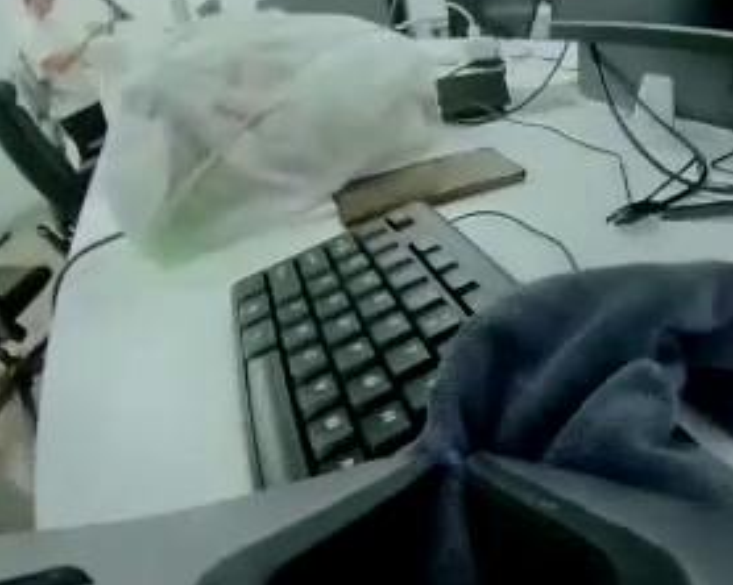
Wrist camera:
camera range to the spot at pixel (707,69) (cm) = 24.7
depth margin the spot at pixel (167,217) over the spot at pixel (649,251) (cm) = 11.0
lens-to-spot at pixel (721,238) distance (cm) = 18.1
